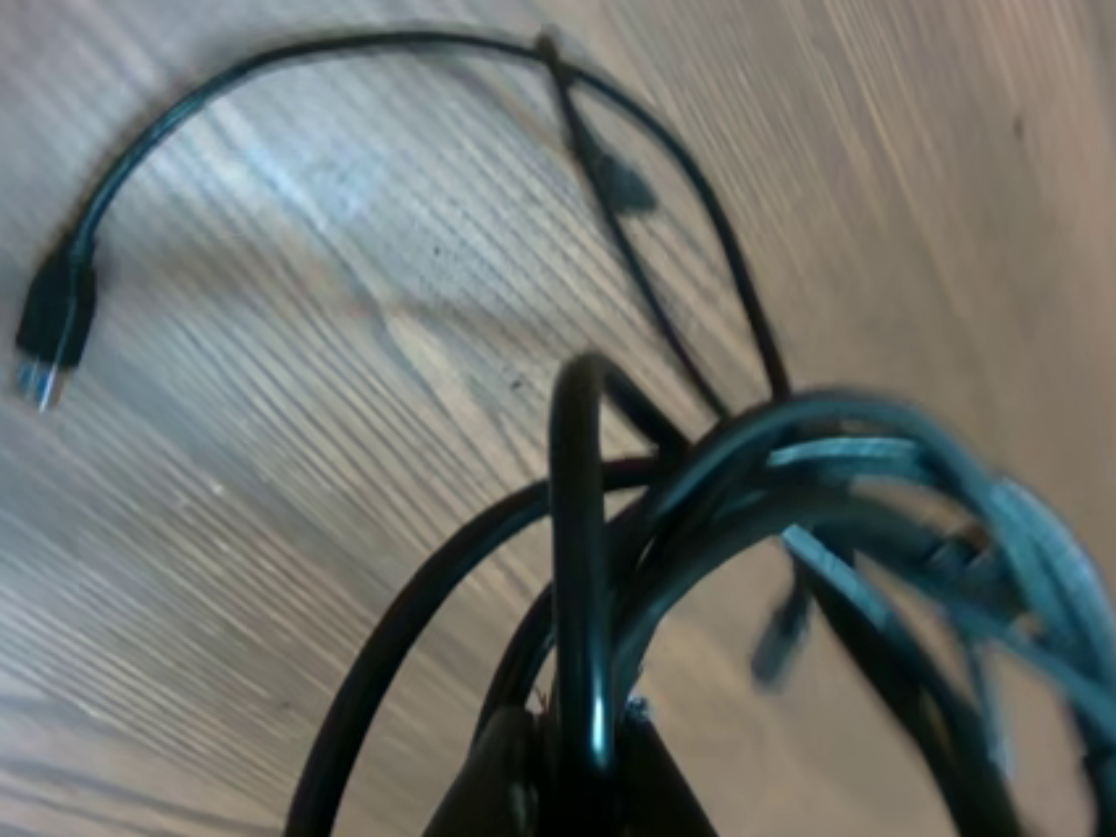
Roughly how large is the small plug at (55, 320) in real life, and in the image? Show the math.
Actual span: about 4.2 cm
Edge pixels: (33, 402), (73, 258)
Span in the image = sqrt((73 - 33)^2 + (402 - 258)^2) = 149 px
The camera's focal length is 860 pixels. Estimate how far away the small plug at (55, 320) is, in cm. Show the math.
Distance from the camera = focal length * actual span / span in the image = 860 * 4.2 / 149 = 24.2 cm
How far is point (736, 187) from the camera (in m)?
0.345
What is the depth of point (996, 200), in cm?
43.5
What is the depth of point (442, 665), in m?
0.330
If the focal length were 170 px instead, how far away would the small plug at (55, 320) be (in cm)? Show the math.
Distance from the camera = focal length * actual span / span in the image = 170 * 4.2 / 149 = 4.8 cm
